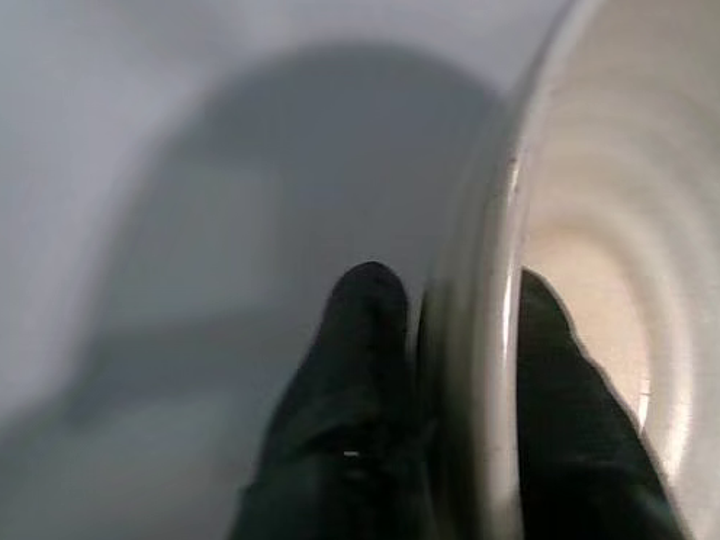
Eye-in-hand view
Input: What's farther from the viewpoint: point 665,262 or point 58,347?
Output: Point 665,262.
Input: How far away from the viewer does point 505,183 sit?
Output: 6.0 centimeters.
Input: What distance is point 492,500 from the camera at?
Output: 5.8 centimeters.
